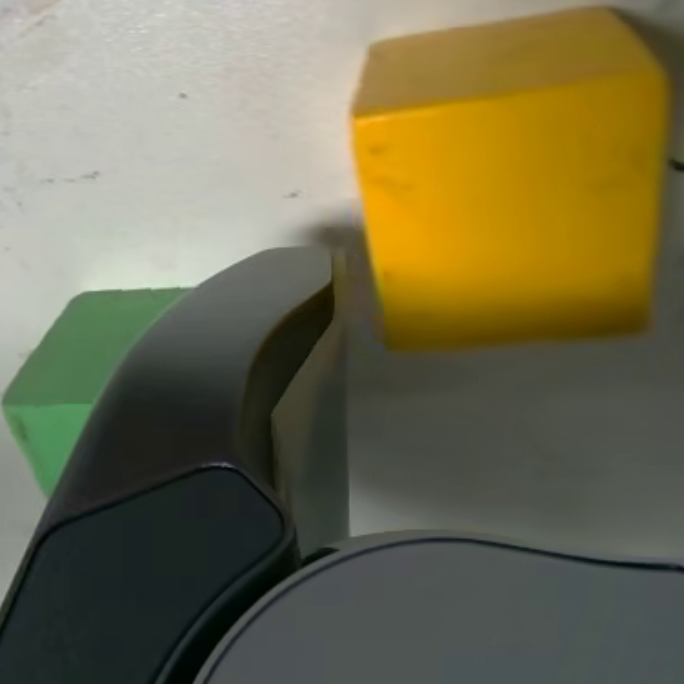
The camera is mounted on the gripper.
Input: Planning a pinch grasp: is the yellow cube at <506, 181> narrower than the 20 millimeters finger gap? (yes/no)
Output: no
